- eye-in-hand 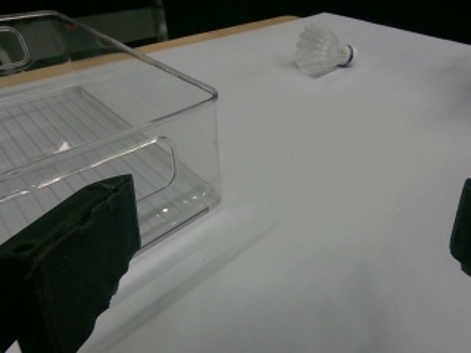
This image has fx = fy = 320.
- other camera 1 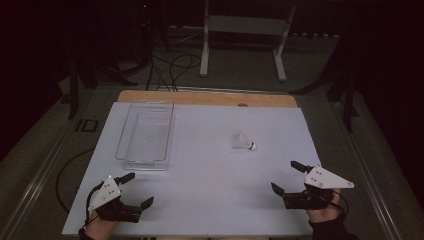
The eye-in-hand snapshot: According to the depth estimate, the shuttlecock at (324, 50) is sixteen inches from the camera.
